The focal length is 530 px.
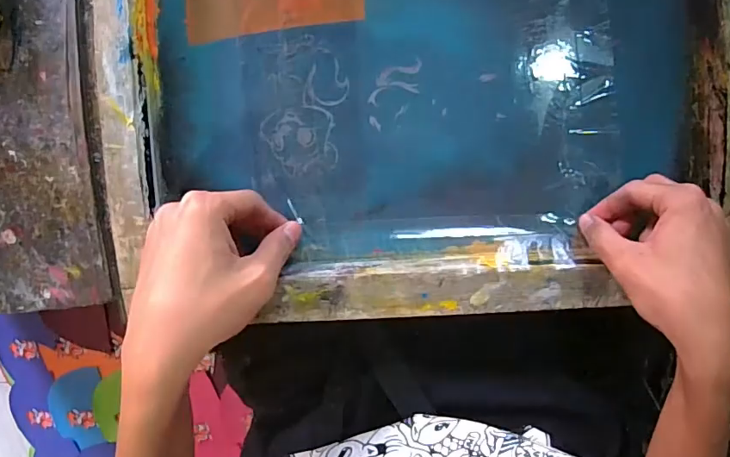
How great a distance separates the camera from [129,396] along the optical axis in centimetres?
27.6

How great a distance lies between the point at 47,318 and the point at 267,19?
1.032m

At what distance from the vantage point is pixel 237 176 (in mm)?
367

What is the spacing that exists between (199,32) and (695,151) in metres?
0.368

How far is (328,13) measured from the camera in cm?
34.1

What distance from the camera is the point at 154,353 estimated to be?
267 millimetres

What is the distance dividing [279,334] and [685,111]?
0.368 metres

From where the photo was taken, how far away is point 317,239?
1.205 feet

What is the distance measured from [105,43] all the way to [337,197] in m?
0.194

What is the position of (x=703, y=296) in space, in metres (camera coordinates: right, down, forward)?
(0.190, 0.030, 0.251)

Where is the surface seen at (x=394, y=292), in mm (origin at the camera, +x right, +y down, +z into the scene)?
(19, 41, 341)

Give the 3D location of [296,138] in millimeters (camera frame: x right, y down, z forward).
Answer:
(-47, -63, 360)

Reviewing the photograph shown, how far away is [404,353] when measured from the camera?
39.7cm

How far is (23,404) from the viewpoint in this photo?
1074 mm

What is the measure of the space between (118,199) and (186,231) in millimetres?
84

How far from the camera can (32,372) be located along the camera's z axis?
105.8 centimetres

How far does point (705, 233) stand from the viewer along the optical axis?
10.29 inches

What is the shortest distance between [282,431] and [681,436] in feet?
1.018
